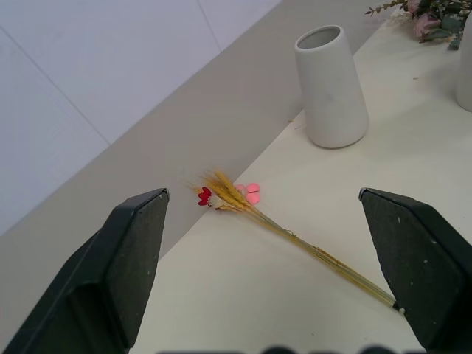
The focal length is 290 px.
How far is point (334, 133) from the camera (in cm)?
36.6
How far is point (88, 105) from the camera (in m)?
0.607
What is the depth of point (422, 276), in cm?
7.0
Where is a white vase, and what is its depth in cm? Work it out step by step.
Pixel: (336, 116)
Edges: (318, 29), (342, 146)
Size in pixels = sqrt((342 - 318)**2 + (146 - 29)**2) = 119 px
Actual size ~ 14.4 cm
Depth = focal length * actual size / size in pixels = 290 * 14.4 / 119 = 35.1 cm
